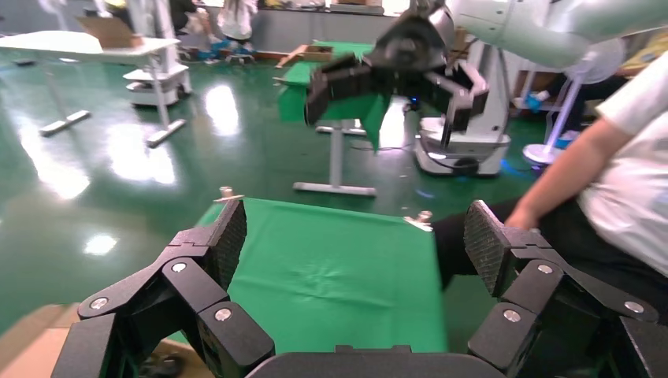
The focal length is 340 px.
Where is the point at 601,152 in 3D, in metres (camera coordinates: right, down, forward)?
(0.488, -0.065, 0.617)

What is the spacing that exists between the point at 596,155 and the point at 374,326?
0.503 m

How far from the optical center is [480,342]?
0.078 m

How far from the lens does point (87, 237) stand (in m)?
1.662

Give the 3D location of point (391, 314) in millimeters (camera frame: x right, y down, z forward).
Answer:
(106, 214, 574)

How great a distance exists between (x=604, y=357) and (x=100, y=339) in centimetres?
12.7

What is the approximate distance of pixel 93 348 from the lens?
0.255 feet

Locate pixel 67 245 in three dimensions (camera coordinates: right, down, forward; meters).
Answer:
(-1.234, 0.267, 1.621)

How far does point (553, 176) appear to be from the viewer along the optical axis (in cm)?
67.5

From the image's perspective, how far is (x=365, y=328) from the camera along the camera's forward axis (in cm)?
55.3

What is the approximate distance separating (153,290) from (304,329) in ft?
1.596

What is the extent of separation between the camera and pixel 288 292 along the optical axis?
59.8 centimetres

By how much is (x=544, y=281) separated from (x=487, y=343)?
0.033 metres

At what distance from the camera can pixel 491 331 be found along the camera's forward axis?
0.080 meters

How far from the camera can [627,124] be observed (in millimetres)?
581

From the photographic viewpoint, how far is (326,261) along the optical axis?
658mm
